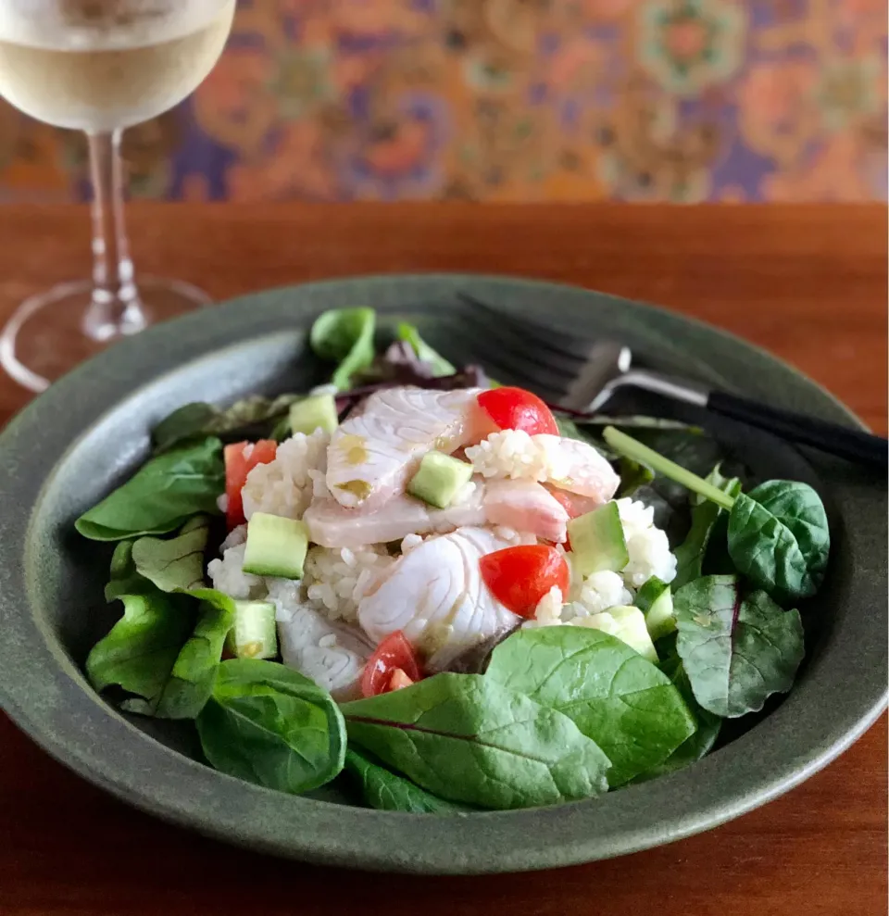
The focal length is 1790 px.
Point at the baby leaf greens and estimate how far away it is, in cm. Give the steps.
Pixel: (478, 743)
Opposite edges: (343, 709), (606, 772)
Size in pixels = √((606 - 343)² + (772 - 709)²) = 270 px
Physical size ≈ 6.9 cm
Depth = focal length × physical size / size in pixels = 1790 × 6.9 / 270 = 45.7 cm
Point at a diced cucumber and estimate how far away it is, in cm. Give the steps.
Pixel: (598, 541)
Opposite edges: (597, 571), (600, 506)
Size in pixels = √((600 - 597)² + (571 - 506)²) = 65 px
Physical size ≈ 1.9 cm
Depth = focal length × physical size / size in pixels = 1790 × 1.9 / 65 = 52.3 cm
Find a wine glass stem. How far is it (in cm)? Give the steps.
Pixel: (111, 247)
Opposite edges: (104, 132), (115, 336)
Size in pixels = √((115 - 104)² + (336 - 132)²) = 204 px
Physical size ≈ 8.0 cm
Depth = focal length × physical size / size in pixels = 1790 × 8.0 / 204 = 70.2 cm
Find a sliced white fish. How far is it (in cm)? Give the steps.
Pixel: (433, 520)
Opposite edges: (306, 523), (561, 507)
Size in pixels = √((561 - 306)² + (523 - 507)²) = 256 px
Physical size ≈ 7.3 cm
Depth = focal length × physical size / size in pixels = 1790 × 7.3 / 256 = 51.0 cm
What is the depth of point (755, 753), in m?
0.451
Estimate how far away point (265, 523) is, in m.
0.510
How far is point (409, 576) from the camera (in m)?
0.495
